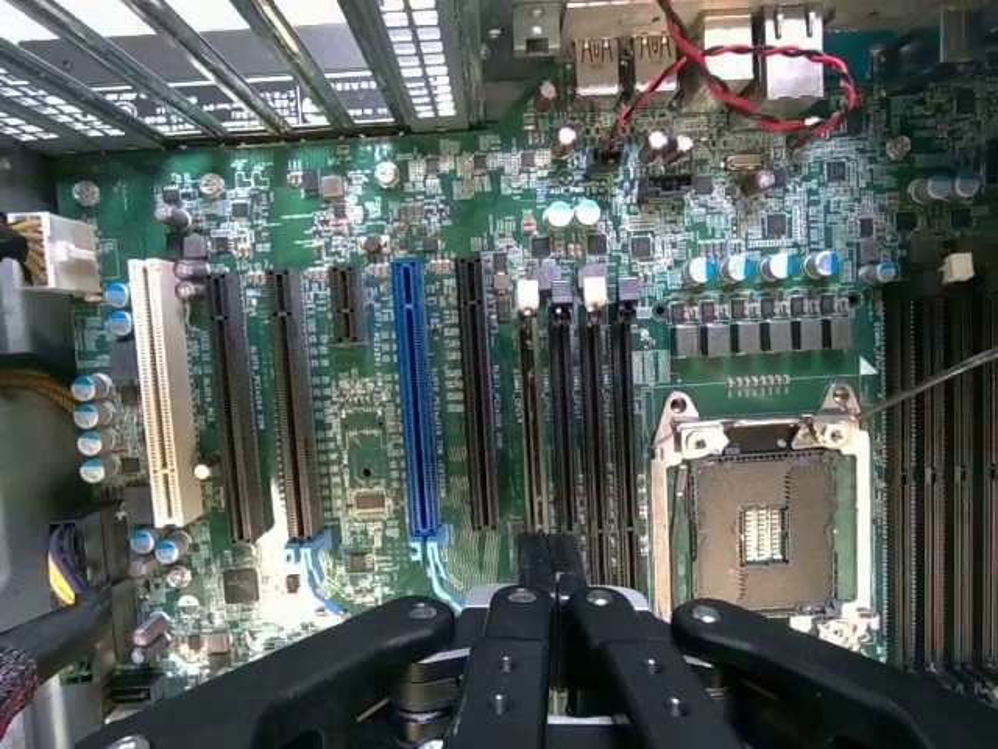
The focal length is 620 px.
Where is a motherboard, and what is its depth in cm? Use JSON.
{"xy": [390, 354], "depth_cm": 21.0}
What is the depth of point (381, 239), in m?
0.206
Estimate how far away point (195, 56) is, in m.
0.146
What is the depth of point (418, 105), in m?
0.182
